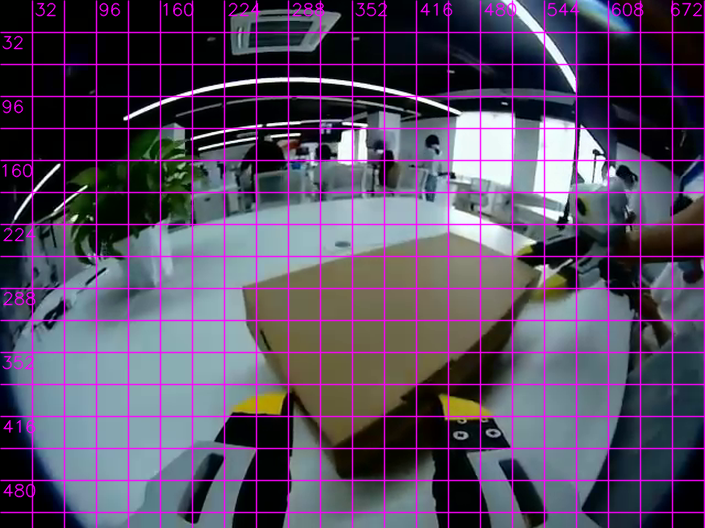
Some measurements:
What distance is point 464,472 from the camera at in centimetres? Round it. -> 5
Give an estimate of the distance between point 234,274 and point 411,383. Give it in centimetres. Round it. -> 41
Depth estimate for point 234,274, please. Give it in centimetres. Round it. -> 40
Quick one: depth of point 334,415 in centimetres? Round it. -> 9
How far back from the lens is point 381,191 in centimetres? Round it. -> 311
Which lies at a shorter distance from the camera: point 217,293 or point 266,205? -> point 217,293
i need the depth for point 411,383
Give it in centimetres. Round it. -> 10
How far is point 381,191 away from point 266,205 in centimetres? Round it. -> 180
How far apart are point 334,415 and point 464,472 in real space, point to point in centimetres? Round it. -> 6
